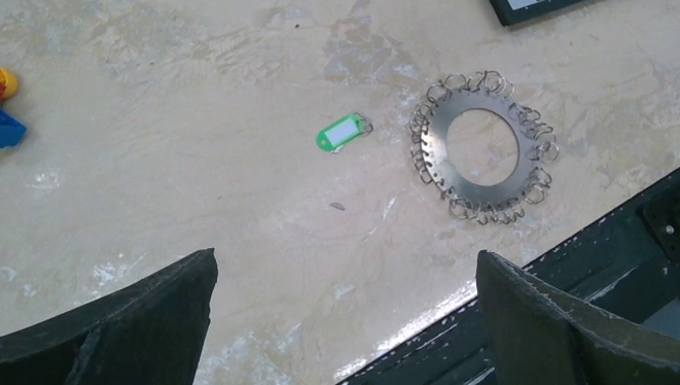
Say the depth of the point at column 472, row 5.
19.7 inches
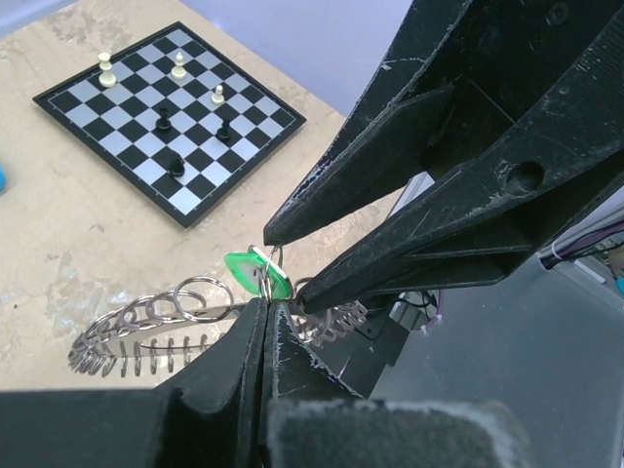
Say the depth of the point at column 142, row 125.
25.8 inches
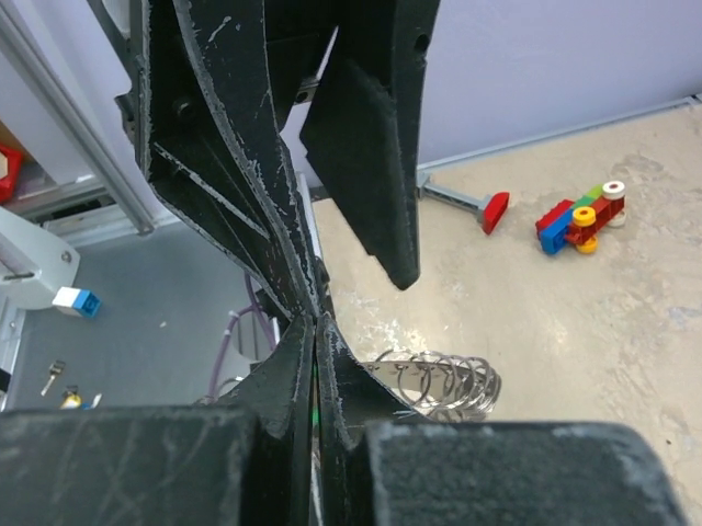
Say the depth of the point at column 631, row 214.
28.1 inches
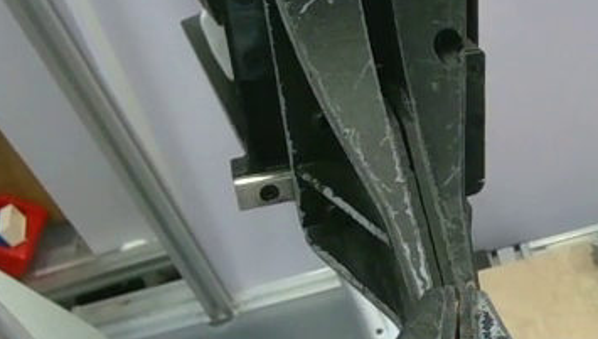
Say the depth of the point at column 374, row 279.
7.8 inches
